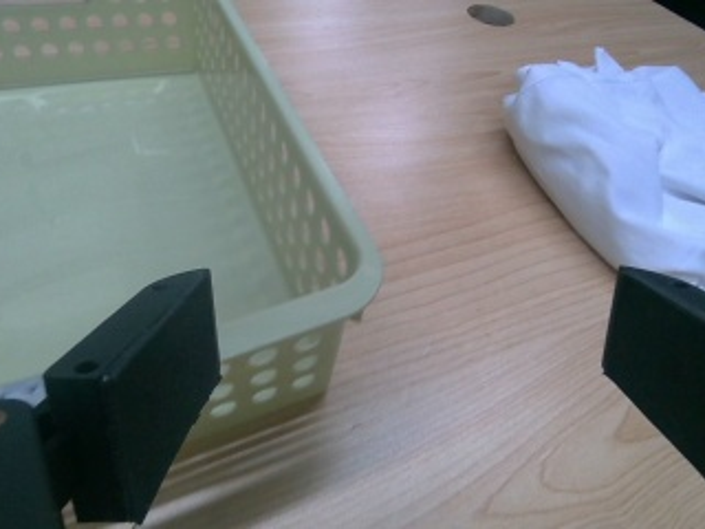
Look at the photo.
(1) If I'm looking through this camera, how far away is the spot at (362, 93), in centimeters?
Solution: around 35.8 centimeters
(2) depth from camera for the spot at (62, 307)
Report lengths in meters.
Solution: around 0.215 meters
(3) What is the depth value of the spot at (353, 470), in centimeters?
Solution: around 18.3 centimeters
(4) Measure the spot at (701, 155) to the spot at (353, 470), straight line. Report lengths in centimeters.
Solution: around 29.2 centimeters
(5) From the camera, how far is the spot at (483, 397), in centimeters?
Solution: around 20.9 centimeters
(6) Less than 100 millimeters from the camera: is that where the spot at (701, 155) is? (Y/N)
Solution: N
